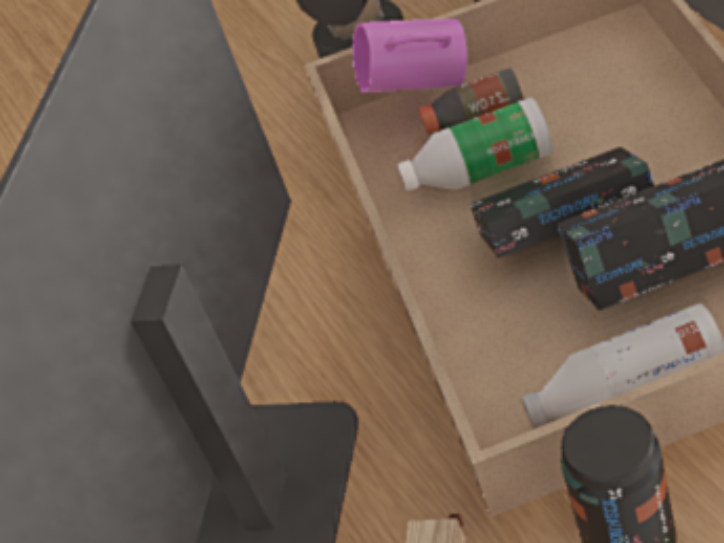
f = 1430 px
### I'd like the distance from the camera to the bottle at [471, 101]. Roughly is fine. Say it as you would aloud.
one hundred fifty-two centimetres

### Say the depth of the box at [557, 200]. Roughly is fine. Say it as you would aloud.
one hundred thirty-four centimetres

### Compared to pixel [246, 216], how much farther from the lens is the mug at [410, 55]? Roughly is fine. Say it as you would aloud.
twenty centimetres

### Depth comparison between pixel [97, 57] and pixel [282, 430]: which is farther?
pixel [282, 430]

